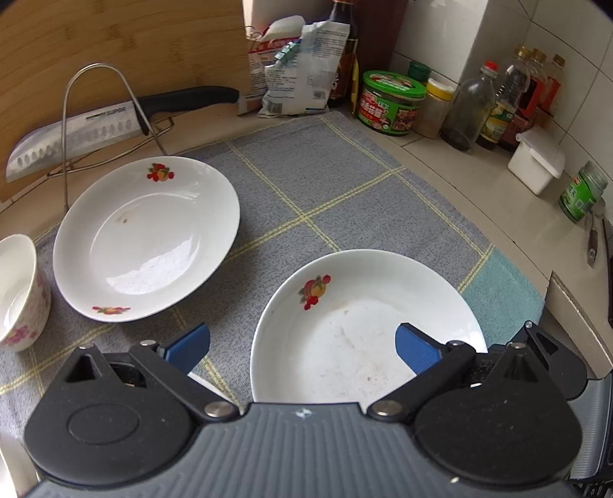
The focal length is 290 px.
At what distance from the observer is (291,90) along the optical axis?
359 mm

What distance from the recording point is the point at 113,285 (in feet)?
0.69

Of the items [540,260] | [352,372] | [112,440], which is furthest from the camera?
[540,260]

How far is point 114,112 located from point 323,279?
277mm

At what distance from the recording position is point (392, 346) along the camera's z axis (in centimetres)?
21.1

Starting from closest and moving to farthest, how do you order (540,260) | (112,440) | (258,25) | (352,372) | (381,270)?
(112,440), (352,372), (381,270), (540,260), (258,25)

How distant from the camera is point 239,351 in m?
0.20

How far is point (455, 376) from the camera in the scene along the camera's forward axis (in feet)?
0.24

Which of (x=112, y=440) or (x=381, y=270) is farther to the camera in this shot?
(x=381, y=270)

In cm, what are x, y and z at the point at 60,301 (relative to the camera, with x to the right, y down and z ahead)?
(-22.4, 4.1, 19.0)

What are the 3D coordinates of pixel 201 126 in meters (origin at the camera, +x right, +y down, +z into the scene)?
(-0.145, -0.186, 0.361)

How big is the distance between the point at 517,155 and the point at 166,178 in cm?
57.2

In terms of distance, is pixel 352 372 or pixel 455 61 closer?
pixel 352 372

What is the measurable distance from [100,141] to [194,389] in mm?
304

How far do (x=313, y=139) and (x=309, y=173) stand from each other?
7.6 centimetres

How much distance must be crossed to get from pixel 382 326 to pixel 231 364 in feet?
0.40

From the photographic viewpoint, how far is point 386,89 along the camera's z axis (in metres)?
0.35

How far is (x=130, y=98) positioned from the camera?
0.767ft

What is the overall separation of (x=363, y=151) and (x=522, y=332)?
0.29 m

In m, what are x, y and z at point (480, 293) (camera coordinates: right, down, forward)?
(0.185, 0.039, 0.255)

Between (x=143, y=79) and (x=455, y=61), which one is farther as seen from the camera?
(x=455, y=61)

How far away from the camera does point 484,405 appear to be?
52 mm

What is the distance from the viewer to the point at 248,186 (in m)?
0.30
